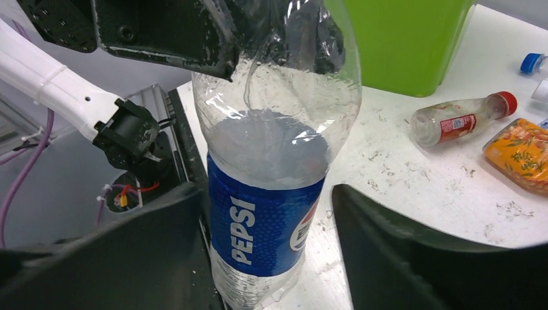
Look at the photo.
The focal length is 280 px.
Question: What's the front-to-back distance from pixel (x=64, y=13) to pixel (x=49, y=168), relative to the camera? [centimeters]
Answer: 40.0 cm

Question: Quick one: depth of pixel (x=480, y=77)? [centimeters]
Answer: 49.7 cm

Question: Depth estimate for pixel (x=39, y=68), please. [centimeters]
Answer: 35.5 cm

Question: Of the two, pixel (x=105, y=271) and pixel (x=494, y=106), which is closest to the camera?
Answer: pixel (x=105, y=271)

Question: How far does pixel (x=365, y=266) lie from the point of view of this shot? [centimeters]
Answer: 10.1 cm

